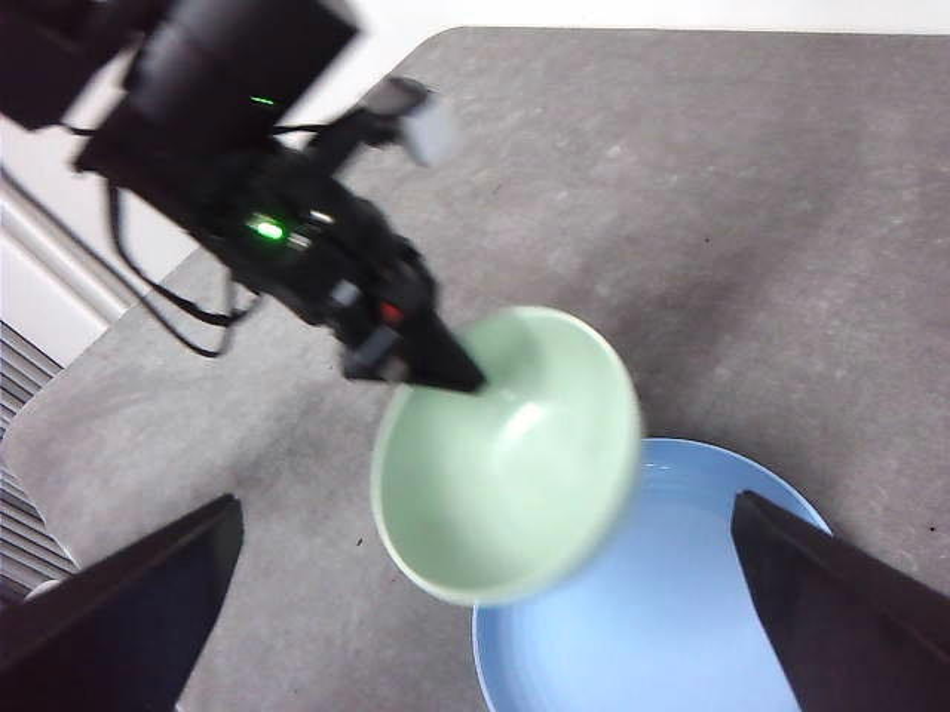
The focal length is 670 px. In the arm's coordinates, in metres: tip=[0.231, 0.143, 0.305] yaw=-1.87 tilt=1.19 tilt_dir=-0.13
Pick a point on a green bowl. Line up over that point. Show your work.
Green bowl: pixel (502, 482)
Where the gripper would land: below the image
Gap right in the image ≈ -0.064 m
Gap up in the image ≈ 0.135 m
Image right, in the arm's axes = (cos(yaw), sin(yaw)) = (cos(-1.87), sin(-1.87)) = (-0.295, -0.956)
Image up, in the arm's axes = (-sin(yaw), cos(yaw)) = (0.956, -0.295)
Move = gap right · image right + gap up · image up = -0.064 · (-0.295, -0.956) + 0.135 · (0.956, -0.295) = (0.148, 0.021) m
New position = tip + move = (0.231, 0.143) + (0.148, 0.021) = (0.379, 0.164) m
Distance to move = √(0.148² + 0.021²) = 0.149 m
Lined up before moving (within 0.02 m)? 0.149 ≥ 0.02, so no
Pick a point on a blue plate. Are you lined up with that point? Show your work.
Blue plate: pixel (655, 629)
Where the gripper would land: below the image
Gap right in the image ≈ -0.010 m
Gap up in the image ≈ 0.087 m
Image right, in the arm's axes = (cos(yaw), sin(yaw)) = (cos(-1.87), sin(-1.87)) = (-0.295, -0.956)
Image up, in the arm's axes = (-sin(yaw), cos(yaw)) = (0.956, -0.295)
Move = gap right · image right + gap up · image up = -0.010 · (-0.295, -0.956) + 0.087 · (0.956, -0.295) = (0.086, -0.016) m
New position = tip + move = (0.231, 0.143) + (0.086, -0.016) = (0.317, 0.127) m
Distance to move = √(0.086² + (-0.016)²) = 0.087 m
Lined up (within 0.02 m)? 0.087 ≥ 0.02, so no
